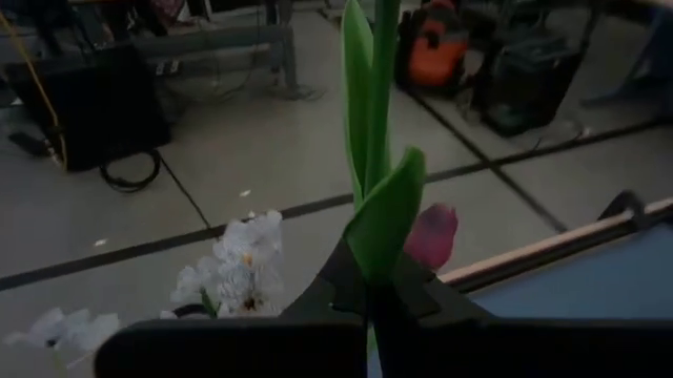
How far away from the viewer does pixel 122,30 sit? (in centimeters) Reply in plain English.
The distance from the camera to pixel 122,30 is 204.1 cm.
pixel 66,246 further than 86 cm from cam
yes
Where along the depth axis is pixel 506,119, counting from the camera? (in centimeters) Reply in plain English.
Pixel 506,119 appears at a camera distance of 240.5 cm.
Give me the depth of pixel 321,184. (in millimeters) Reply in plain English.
The camera sees pixel 321,184 at a depth of 1980 mm.
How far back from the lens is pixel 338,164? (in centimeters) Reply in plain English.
Measured from the camera, pixel 338,164 is 212.3 cm away.
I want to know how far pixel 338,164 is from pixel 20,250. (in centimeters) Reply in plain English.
Measured in 3D, the distance from pixel 338,164 to pixel 20,250 is 163.9 cm.
